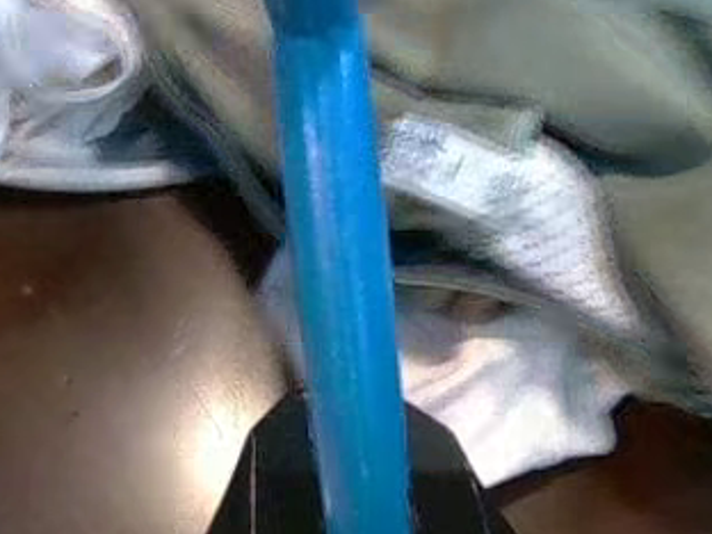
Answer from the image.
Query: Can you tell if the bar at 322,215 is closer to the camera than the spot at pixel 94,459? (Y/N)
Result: Y
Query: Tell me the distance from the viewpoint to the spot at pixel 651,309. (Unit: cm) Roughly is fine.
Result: Its depth is about 18 cm.
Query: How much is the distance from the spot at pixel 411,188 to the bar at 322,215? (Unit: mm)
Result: Close to 115 mm.
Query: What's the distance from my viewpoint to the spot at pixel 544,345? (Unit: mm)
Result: The spot at pixel 544,345 sits about 203 mm away.
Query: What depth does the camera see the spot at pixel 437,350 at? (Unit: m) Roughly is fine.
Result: Close to 0.20 m.
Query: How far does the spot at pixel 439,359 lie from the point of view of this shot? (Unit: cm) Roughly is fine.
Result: Somewhere near 20 cm.
